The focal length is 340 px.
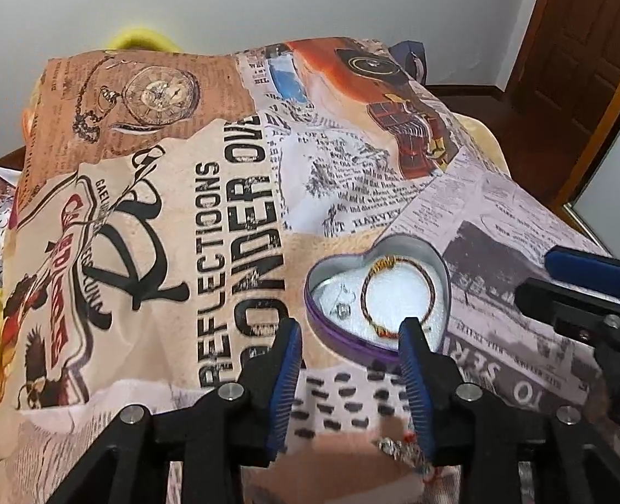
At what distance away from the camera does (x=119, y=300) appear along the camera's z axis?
214 millimetres

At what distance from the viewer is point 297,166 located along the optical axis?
32.2 cm

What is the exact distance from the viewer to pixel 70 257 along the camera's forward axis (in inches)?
10.29

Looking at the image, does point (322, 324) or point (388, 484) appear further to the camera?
point (322, 324)

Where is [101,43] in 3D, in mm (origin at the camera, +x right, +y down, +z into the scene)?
(-817, -761, 913)

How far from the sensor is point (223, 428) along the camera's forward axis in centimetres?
6.9

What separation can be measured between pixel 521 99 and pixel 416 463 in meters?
2.224

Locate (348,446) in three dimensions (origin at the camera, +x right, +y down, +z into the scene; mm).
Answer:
(20, 114, 173)

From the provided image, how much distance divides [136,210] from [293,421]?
0.212m

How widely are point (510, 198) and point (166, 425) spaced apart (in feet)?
1.241

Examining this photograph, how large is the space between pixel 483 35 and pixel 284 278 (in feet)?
6.685

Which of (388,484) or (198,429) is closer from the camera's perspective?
(198,429)

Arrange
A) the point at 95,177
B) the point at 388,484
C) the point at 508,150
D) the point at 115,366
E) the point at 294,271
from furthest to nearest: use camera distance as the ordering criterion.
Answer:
the point at 508,150 → the point at 95,177 → the point at 294,271 → the point at 115,366 → the point at 388,484

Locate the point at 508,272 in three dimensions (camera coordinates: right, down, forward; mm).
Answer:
(169, 19, 254)

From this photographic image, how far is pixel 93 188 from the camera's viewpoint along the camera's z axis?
14.00 inches

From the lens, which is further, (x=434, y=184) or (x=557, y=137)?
(x=557, y=137)

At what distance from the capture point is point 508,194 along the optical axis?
1.093ft

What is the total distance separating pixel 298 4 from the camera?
3.623 feet

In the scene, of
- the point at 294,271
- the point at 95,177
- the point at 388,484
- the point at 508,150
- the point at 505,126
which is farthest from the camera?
the point at 505,126

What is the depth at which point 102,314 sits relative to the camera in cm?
20.6

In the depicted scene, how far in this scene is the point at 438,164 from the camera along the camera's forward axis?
384mm

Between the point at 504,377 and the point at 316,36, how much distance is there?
1470 millimetres

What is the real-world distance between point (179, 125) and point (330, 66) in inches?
12.82
